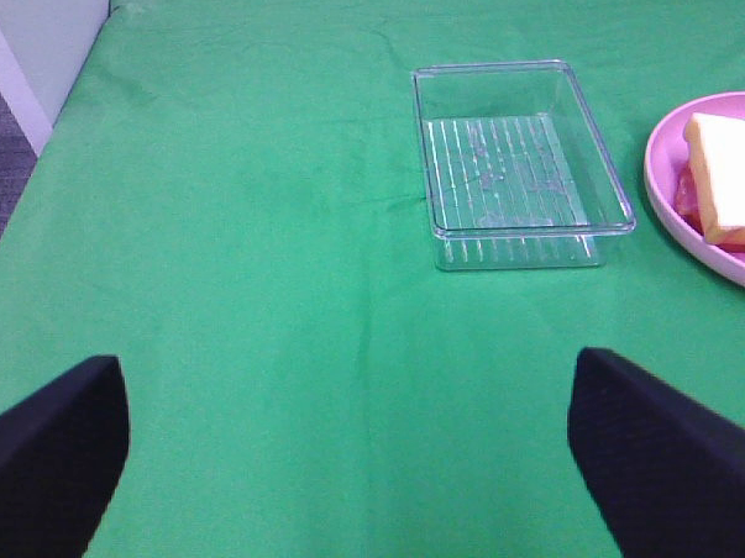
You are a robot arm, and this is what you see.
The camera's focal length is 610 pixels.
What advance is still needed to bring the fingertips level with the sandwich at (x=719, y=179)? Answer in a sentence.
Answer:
The forward distance from the fingertips along the tool axis to the sandwich at (x=719, y=179) is 0.308 meters.
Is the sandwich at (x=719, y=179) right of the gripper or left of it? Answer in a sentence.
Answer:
The sandwich at (x=719, y=179) lies to the gripper's right.
